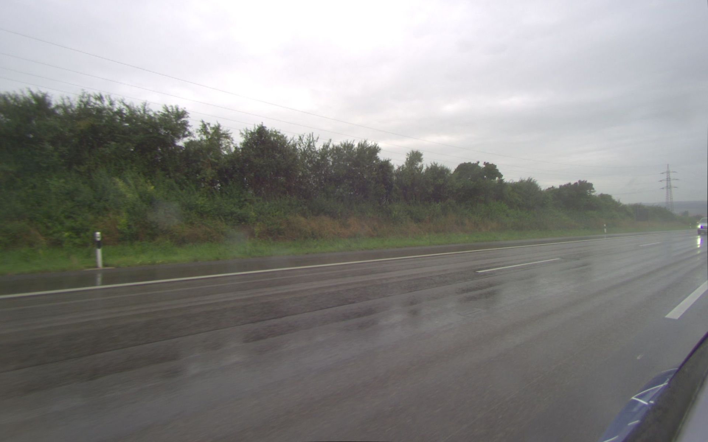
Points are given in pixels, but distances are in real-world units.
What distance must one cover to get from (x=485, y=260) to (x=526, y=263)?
1531 mm

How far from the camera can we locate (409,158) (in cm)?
3032

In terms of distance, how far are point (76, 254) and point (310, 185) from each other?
1428 cm

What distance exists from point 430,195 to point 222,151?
63.6ft

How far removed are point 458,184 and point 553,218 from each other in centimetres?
1519

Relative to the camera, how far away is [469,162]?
116ft

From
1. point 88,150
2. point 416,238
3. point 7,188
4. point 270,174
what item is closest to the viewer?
point 7,188

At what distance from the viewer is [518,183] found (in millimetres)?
42015

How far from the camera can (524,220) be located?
3720 cm

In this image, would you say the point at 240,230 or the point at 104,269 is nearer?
the point at 104,269

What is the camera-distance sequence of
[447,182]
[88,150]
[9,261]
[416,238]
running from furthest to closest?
1. [447,182]
2. [416,238]
3. [88,150]
4. [9,261]

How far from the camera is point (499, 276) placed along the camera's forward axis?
9.24m

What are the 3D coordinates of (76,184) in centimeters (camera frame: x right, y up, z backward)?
(-1148, 131, -1538)

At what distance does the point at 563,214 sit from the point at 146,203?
45789 mm

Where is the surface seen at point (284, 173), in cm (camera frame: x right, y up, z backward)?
(-413, 269, -2349)

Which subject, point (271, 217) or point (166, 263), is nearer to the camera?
point (166, 263)

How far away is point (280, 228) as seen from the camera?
61.4 feet

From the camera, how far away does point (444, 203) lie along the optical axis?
3099 centimetres

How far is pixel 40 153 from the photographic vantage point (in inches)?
608

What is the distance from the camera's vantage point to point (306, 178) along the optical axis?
24399mm

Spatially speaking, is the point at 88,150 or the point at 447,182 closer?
the point at 88,150

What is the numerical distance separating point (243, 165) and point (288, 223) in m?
4.39

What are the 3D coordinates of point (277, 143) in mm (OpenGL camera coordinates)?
(-4368, 4333, -22291)
